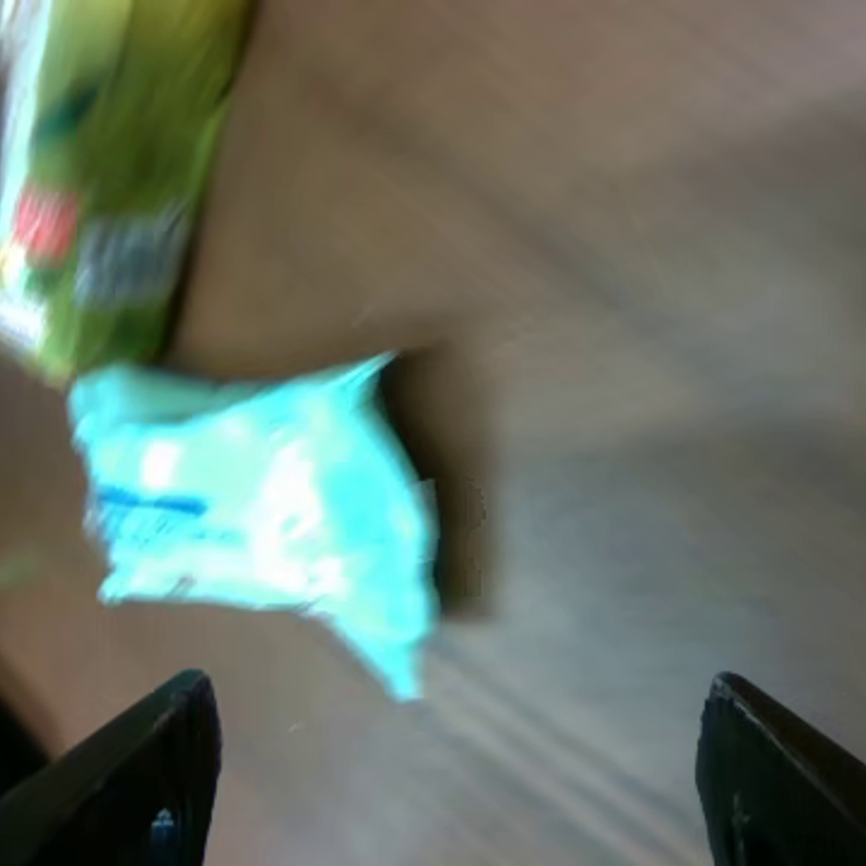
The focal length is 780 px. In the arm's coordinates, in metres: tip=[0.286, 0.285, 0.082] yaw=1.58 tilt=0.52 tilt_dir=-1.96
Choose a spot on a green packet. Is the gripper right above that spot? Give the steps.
Green packet: pixel (58, 277)
Spot straight below the gripper: (646, 503)
Error right in the picture ≈ -0.139 m
Error up in the picture ≈ 0.047 m
Picture right, in the arm's axes = (cos(yaw), sin(yaw)) = (cos(1.58), sin(1.58)) = (-0.009, 1.000)
Picture up, in the arm's axes = (-sin(yaw), cos(yaw)) = (-1.000, -0.009)
Move = error right × picture right + error up × picture up = -0.139 × (-0.009, 1.000) + 0.047 × (-1.000, -0.009) = (-0.046, -0.139) m
New position = tip + move = (0.286, 0.285) + (-0.046, -0.139) = (0.240, 0.146) m
Length of the move = √((-0.046)² + (-0.139)²) = 0.146 m
Lined up (within 0.02 m)? 0.146 ≥ 0.02, so no
